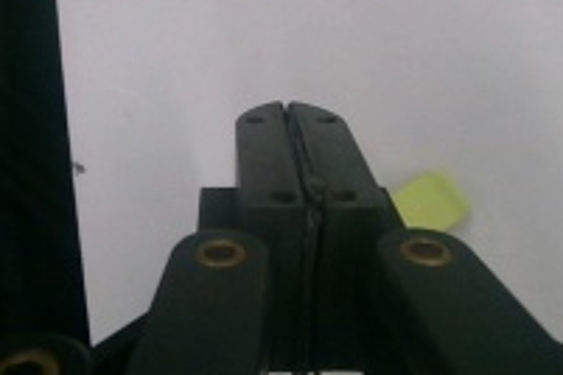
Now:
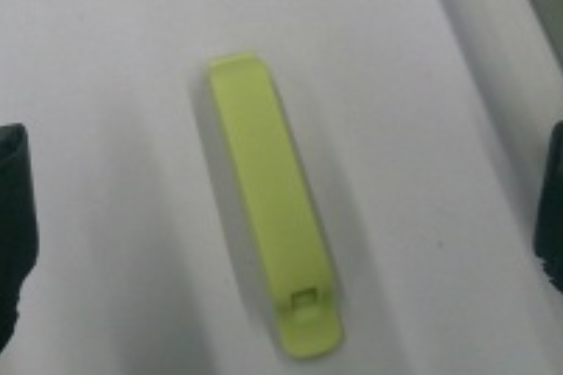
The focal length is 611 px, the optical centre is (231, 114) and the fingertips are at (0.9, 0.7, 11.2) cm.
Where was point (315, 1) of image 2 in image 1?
[501, 125]
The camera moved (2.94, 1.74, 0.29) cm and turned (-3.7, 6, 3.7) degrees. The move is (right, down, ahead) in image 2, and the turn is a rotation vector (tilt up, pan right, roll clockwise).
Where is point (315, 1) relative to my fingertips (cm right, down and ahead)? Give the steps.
In image 1: (501, 125)
Lens distortion: small
With the camera's turn undone = (501, 125) rotated by (3.7, -6, -3.7) degrees = (427, 71)
Shift in x = 427 - 315 = 112 px
Pixels from centre = 427 - 231 = 196 px
Depth = (focal length * move right - pixels from centre * move ahead) / shift = (611 * 2.94 - 196 * 0.29) / 112 = (1796.34 - 56.84) / 112 = 1739.5 / 112 = 15.5 cm
Right of the camera = (x - centre x) * depth / focal length = (315 - 231) * 15.5 / 611 = 2.1 cm
Down from the camera = (y - centre y) * depth / focal length = (1 - 114) * 15.5 / 611 = -2.9 cm
From the fingertips = (right, down, depth) - fingertips = (2.1, -2.9, 15.5) - (0.9, 0.7, 11.2) = (1.2, -3.6, 4.3) cm
Between the fingers? no
